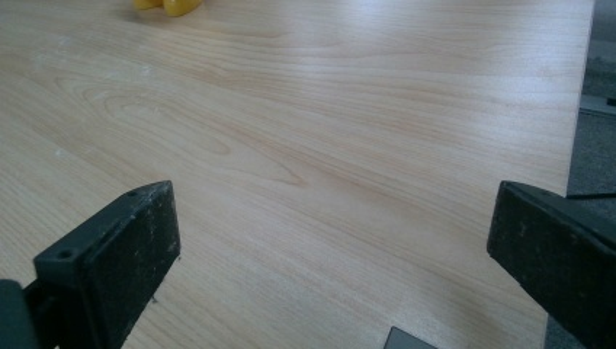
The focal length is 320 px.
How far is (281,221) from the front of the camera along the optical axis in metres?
0.137

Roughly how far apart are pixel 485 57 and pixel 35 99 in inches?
12.97

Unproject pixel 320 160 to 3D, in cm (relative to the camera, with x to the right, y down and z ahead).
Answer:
(0.6, -0.7, 15.8)

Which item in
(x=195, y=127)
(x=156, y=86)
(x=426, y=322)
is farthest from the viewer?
(x=156, y=86)

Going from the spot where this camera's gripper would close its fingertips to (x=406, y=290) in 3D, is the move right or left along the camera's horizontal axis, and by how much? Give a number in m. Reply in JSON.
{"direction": "right", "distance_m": 0.026}

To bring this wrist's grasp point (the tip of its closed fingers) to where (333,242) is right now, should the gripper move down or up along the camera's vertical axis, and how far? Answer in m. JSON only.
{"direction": "down", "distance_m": 0.021}

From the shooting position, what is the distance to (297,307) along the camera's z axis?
112mm

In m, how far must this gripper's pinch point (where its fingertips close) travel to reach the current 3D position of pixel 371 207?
0.031

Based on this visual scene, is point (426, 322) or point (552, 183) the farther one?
point (552, 183)

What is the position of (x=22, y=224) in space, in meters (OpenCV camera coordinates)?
(-0.143, 0.025, 0.158)

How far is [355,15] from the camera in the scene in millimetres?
266

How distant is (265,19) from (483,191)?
0.242 meters

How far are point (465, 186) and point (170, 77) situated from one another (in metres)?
0.215

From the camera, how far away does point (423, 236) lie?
4.85 inches

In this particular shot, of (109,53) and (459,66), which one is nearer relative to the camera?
(459,66)

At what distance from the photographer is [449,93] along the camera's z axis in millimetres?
179

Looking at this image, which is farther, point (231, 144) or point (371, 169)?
point (231, 144)

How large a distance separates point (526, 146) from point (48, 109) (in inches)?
12.14

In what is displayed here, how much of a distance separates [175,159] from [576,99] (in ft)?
0.703

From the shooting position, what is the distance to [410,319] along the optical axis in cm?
10.4

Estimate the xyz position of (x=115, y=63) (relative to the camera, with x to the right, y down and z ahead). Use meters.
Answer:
(-0.165, -0.095, 0.269)

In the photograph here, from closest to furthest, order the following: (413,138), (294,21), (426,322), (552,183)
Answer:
(426,322) < (552,183) < (413,138) < (294,21)

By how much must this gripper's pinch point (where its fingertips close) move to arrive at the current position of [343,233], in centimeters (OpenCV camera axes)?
(0.6, 1.8, 1.7)

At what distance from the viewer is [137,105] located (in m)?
0.218

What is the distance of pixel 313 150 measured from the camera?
164mm

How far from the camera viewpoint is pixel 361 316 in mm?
107

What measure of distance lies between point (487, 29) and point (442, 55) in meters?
0.046
